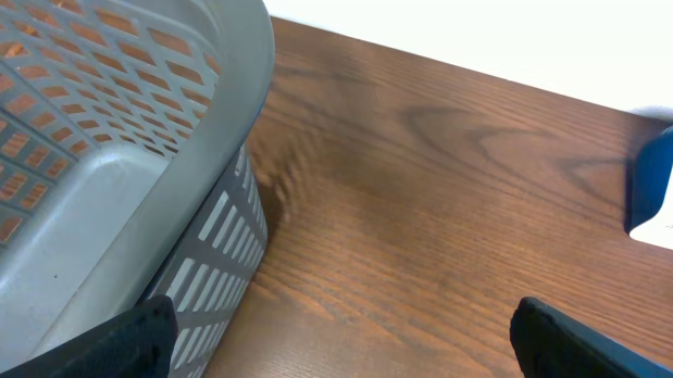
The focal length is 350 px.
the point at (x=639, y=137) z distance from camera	437 mm
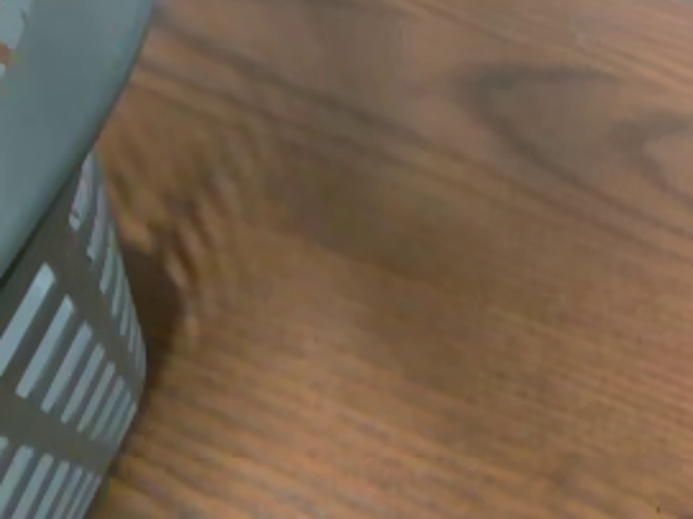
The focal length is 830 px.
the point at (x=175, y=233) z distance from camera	413 mm
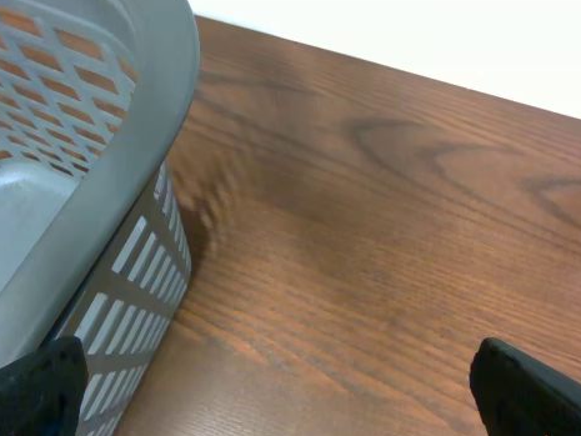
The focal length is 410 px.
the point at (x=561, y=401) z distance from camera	69 mm
